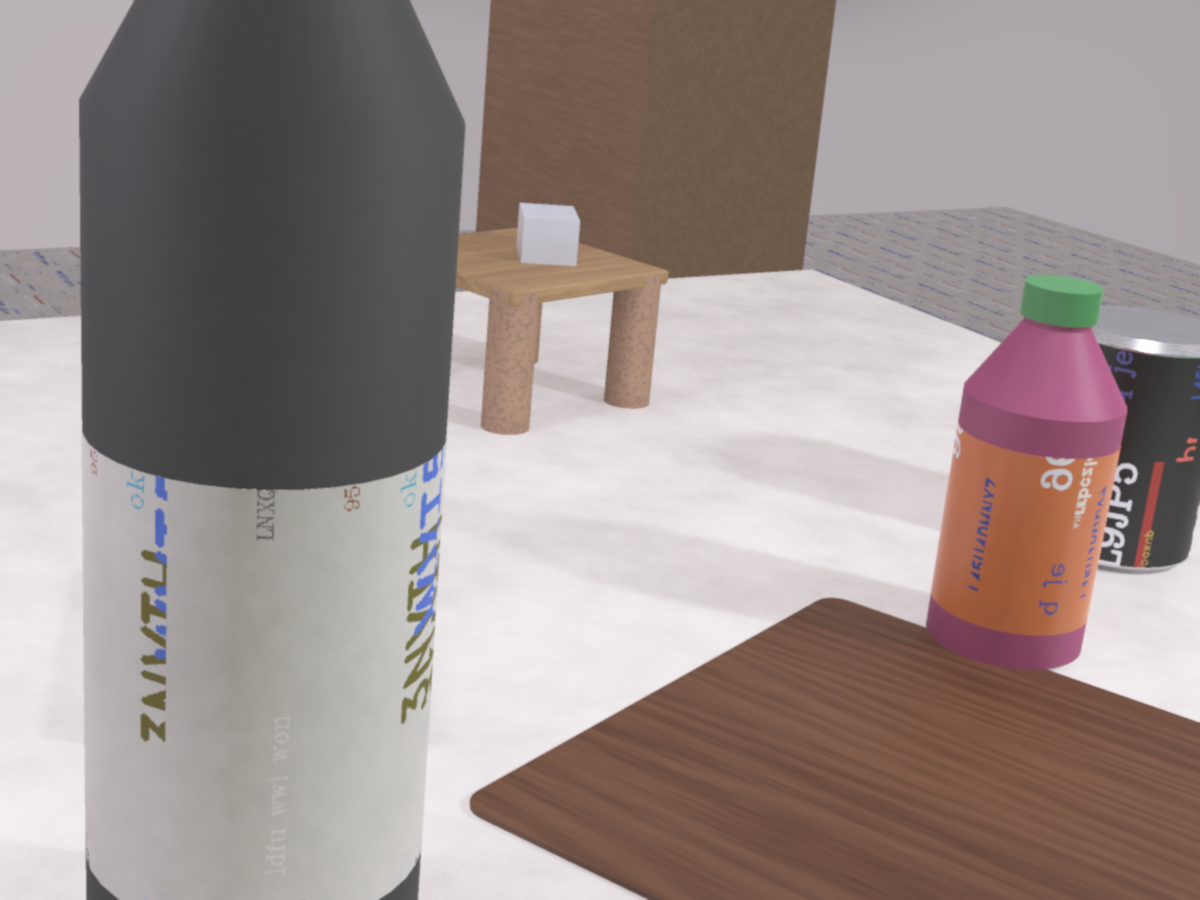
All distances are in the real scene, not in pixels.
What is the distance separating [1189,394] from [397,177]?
0.506 metres

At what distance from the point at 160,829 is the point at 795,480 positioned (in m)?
0.523

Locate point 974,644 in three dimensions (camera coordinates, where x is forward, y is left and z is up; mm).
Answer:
(710, -149, -77)

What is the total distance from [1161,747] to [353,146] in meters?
0.415

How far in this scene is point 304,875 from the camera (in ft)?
1.425

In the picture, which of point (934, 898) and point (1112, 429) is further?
point (1112, 429)

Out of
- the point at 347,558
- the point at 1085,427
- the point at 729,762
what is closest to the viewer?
the point at 347,558

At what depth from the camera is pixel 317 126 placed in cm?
37.6

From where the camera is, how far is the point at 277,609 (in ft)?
1.339

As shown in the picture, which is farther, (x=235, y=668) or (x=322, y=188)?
(x=235, y=668)

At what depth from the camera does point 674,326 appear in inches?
46.12

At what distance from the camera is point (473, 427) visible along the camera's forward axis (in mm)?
940

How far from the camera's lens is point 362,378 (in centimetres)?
39.8

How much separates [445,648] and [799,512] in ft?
0.783

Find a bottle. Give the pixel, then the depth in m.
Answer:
(1029, 487), 0.683 m

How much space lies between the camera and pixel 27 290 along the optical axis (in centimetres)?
446.2

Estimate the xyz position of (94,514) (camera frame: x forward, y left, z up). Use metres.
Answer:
(0.419, 0.119, -0.015)

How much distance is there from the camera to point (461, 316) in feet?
3.771
